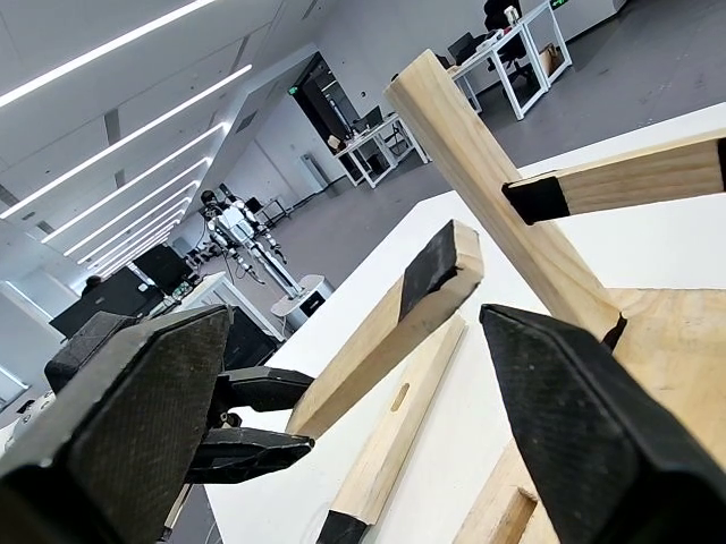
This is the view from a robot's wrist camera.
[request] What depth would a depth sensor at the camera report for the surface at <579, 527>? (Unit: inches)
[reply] about 2.4 inches
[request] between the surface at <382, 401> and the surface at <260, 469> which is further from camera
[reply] the surface at <382, 401>
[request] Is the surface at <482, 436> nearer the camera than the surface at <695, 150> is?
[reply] no
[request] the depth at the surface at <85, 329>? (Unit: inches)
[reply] about 6.8 inches
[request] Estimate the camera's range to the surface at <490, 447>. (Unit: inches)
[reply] about 9.9 inches
